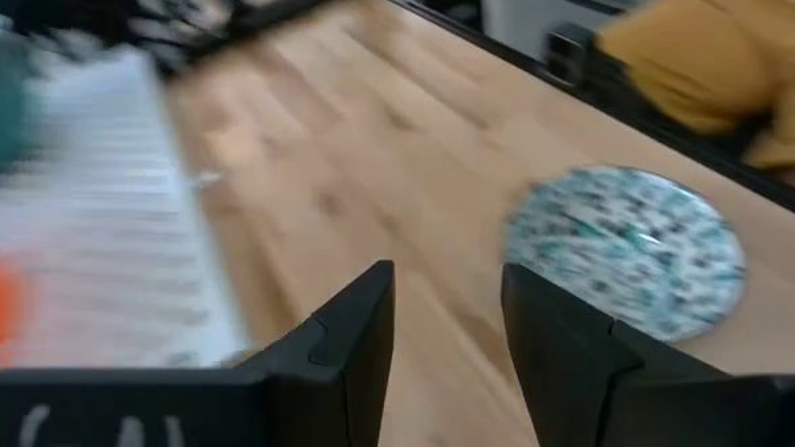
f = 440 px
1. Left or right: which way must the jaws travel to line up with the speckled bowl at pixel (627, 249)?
right
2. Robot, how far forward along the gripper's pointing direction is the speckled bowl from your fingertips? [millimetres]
155
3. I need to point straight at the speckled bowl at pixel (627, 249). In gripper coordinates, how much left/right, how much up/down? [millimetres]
right: 124; down: 63
